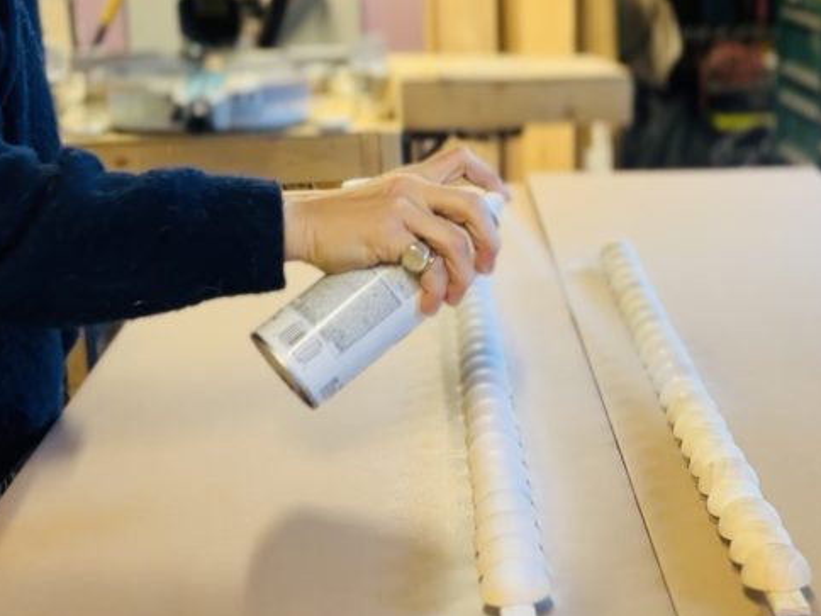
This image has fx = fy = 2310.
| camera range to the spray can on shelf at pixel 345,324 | 5 feet |
